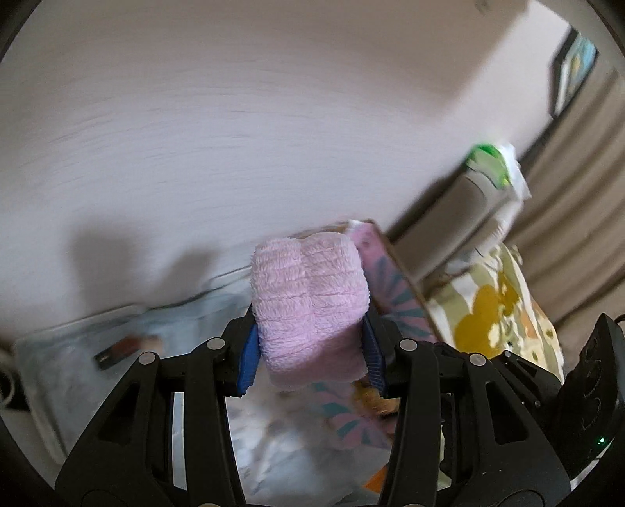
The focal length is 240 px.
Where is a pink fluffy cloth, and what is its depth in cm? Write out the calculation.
Position in the image: (309, 284)
Edge pixels: (255, 318), (368, 302)
Size in the image = sqrt((368 - 255)^2 + (318 - 302)^2) = 114 px
Physical size ≈ 4.9 cm
Depth = focal length * physical size / size in the image = 240 * 4.9 / 114 = 10.3 cm
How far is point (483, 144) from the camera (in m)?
0.434
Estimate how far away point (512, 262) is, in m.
0.970
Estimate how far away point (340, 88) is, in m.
0.165
